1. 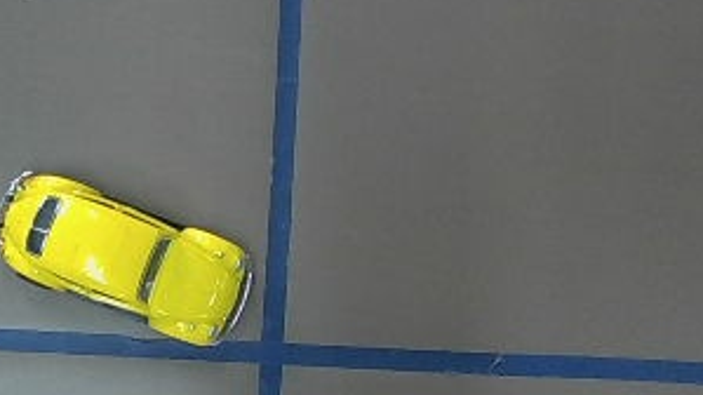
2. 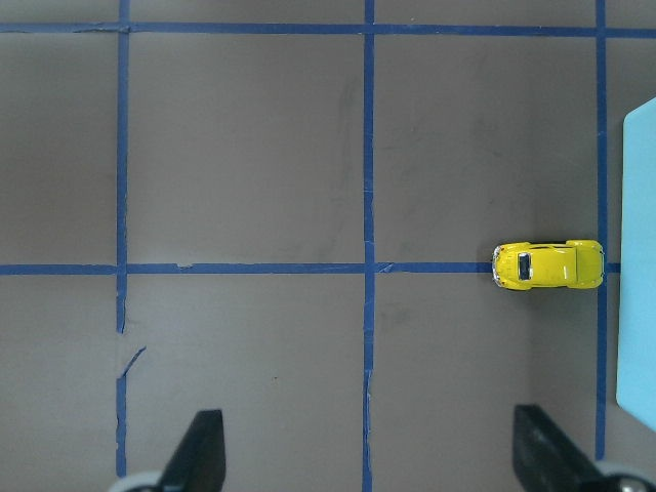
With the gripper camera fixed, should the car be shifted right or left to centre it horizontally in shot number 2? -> Left
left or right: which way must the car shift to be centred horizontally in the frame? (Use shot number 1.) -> Right
